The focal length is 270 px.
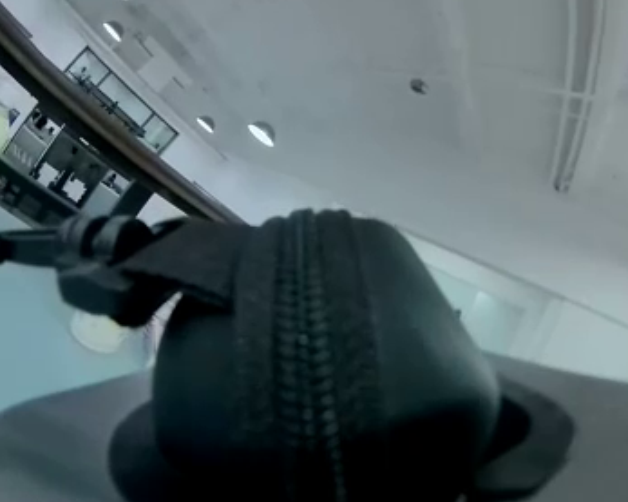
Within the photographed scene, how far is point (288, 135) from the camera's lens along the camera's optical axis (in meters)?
5.589

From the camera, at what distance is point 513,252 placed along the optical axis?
277.1 centimetres

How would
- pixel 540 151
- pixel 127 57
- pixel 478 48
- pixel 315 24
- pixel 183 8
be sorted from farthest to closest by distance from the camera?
1. pixel 127 57
2. pixel 183 8
3. pixel 315 24
4. pixel 540 151
5. pixel 478 48

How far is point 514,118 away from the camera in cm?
239.9

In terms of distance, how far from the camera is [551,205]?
2.628 m

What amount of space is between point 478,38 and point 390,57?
118.4cm

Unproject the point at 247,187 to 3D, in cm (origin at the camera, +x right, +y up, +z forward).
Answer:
(-157.6, 144.8, 617.9)

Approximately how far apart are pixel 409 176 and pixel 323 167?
1655 mm

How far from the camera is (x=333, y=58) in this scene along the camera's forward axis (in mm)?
3278

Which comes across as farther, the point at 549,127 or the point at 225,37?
the point at 225,37

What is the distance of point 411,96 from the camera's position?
124.00 inches

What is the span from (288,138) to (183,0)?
3.389 meters

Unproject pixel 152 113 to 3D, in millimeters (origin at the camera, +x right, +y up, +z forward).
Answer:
(-4365, 3486, 6187)

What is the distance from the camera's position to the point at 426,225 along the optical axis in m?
3.472

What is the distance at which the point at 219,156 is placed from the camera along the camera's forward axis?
7.255m

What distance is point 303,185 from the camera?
207.22 inches

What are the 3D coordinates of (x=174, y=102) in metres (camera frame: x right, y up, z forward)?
(-3.457, 3.458, 5.676)

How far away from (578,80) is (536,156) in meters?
1.344

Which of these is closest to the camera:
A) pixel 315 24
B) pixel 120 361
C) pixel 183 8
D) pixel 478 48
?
pixel 120 361

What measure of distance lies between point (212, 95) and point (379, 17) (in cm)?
499.9

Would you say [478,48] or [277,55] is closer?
[478,48]

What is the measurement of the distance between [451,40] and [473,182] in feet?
6.216

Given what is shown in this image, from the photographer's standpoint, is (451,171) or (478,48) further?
(451,171)
